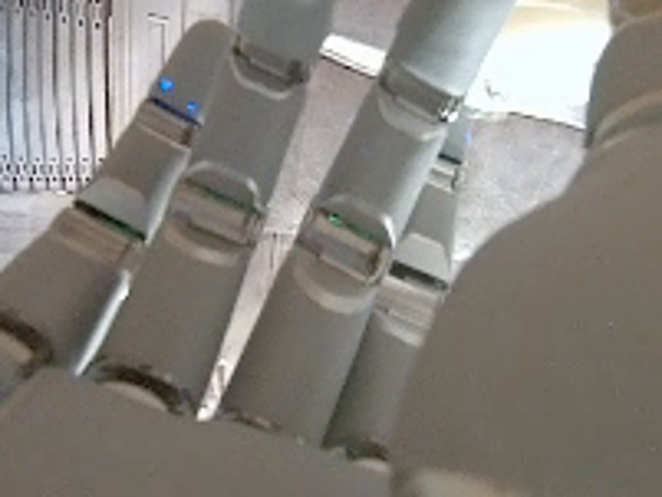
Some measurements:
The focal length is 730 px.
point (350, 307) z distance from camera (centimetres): 12.0
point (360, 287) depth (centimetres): 12.2
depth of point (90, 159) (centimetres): 66.1
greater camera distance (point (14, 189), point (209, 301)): point (14, 189)
